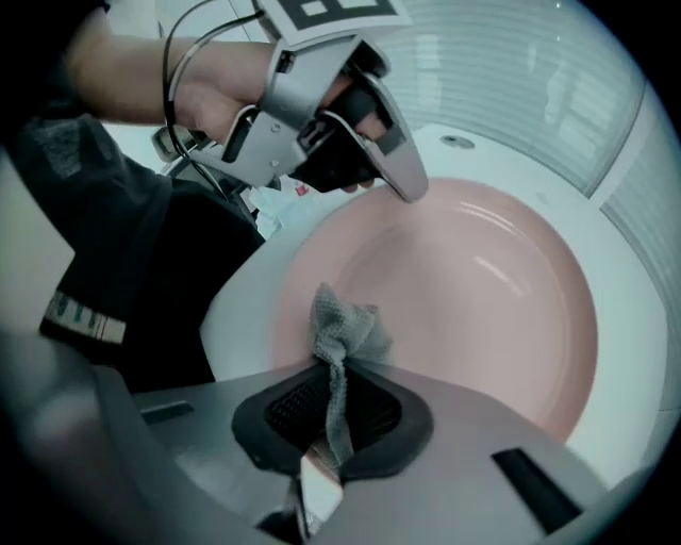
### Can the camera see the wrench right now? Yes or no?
no

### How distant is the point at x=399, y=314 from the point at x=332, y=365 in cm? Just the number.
6.2

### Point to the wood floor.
not in this picture

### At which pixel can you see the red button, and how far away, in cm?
no red button in view

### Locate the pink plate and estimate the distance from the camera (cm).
x=479, y=287, 10.7 centimetres

